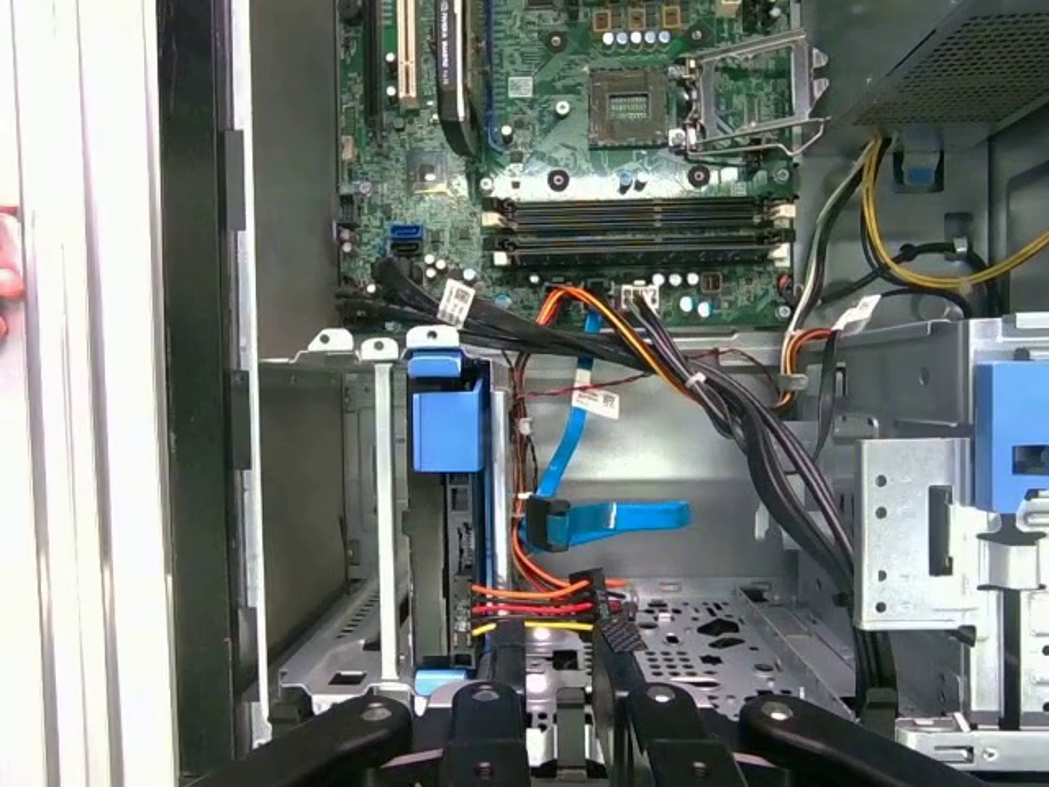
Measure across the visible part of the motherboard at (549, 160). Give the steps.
Actual size ≈ 24.4 cm
Opposite edges: (339, 158), (791, 164)
Size in pixels = sqrt((791 - 339)^2 + (164 - 158)^2) = 452 px
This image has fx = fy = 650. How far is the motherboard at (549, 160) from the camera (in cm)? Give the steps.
Depth = focal length * actual size / size in pixels = 650 * 24.4 / 452 = 35.1 cm
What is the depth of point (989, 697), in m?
0.206
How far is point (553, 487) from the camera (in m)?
0.306
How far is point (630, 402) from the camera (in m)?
0.371
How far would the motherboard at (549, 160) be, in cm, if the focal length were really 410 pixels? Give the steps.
Depth = focal length * actual size / size in pixels = 410 * 24.4 / 452 = 22.1 cm
